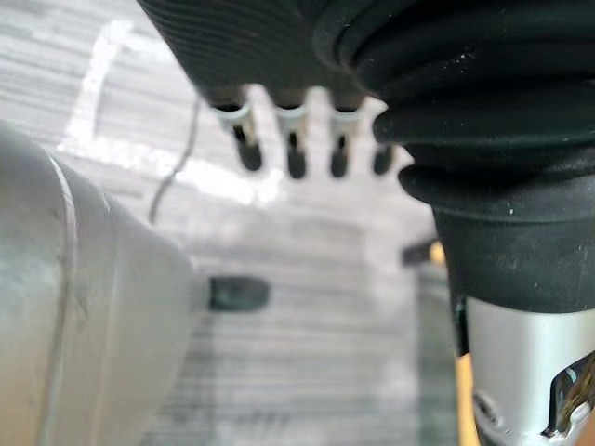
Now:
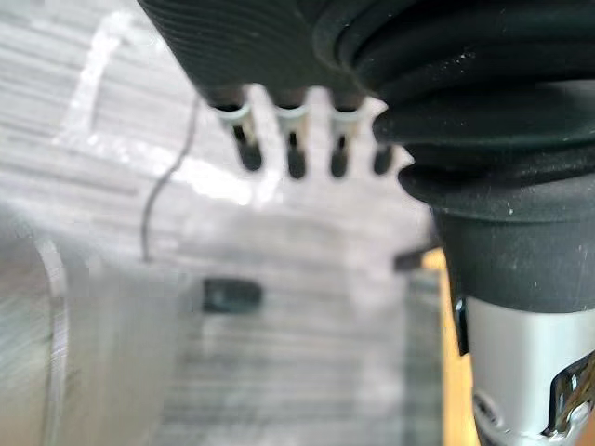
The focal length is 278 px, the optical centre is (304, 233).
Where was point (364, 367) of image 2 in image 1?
[376, 362]
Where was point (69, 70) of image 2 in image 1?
[71, 78]
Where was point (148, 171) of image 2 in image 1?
[152, 173]
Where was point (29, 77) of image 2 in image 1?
[33, 87]
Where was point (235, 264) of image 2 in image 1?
[241, 262]
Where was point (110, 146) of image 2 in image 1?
[113, 150]
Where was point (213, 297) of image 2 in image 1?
[219, 295]
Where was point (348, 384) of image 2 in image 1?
[359, 380]
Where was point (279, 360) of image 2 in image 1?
[288, 357]
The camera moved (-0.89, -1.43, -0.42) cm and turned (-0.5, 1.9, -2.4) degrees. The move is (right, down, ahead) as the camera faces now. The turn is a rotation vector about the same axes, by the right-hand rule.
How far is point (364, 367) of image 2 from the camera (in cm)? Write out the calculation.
Match in image 1: (376, 362)
Lens distortion: small
With the camera's turn undone = (376, 362) rotated by (0.5, -1.9, 2.4) degrees = (361, 361)
Parallax in y = 361 − 367 = -6 px, too small to triangulate
Estimated depth ≈ 57.6 cm
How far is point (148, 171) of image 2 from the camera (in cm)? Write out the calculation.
Match in image 1: (152, 173)
Lens distortion: small
With the camera's turn undone = (152, 173) rotated by (0.5, -1.9, 2.4) degrees = (142, 163)
Parallax in y = 163 − 171 = -8 px, too small to triangulate
Estimated depth ≈ 51.8 cm
